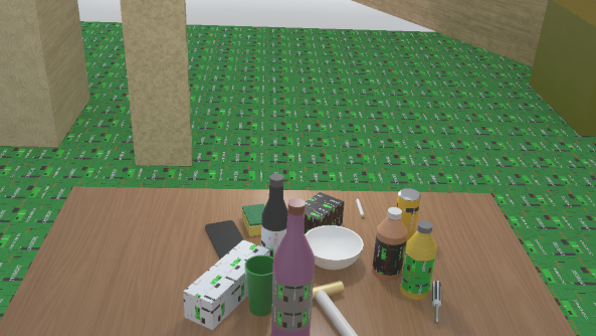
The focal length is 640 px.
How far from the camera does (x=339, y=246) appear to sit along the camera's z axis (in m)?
1.491

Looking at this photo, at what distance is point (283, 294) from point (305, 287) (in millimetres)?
41

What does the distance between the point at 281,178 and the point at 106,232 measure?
0.493 metres

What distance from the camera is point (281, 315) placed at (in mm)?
1176

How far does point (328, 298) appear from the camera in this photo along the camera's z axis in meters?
1.305

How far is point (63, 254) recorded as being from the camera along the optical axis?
4.736 feet

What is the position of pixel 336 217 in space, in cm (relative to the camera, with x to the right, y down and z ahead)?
(9.4, 12.3, 156.4)

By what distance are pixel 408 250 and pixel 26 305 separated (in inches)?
31.04

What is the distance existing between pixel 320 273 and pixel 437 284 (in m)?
0.258

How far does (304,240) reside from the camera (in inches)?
44.28

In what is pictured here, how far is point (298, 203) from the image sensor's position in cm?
109.8

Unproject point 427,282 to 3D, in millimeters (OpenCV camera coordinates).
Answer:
(274, 241, 1336)

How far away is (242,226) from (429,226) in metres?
0.494

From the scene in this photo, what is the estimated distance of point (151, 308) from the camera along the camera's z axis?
4.238 feet

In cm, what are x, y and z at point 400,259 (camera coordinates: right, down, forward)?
(22.5, 19.9, 138.6)

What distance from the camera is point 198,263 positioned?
1434 mm

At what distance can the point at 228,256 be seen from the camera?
1.347m
